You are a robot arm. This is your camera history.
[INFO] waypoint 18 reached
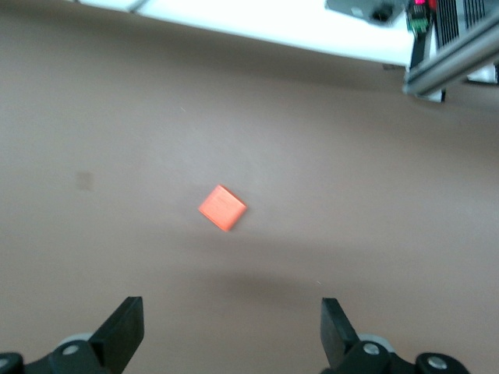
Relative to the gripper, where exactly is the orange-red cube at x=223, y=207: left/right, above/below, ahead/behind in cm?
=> left 3.2 cm, then up 1.3 cm, then forward 28.0 cm
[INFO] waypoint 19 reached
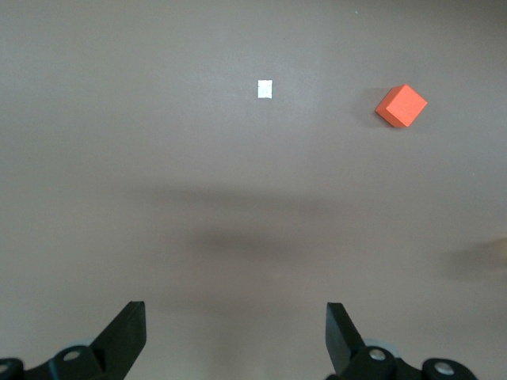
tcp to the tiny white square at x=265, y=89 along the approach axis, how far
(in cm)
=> 38.2 cm
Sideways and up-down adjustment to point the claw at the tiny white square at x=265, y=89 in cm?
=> right 2.6 cm, then up 20.8 cm
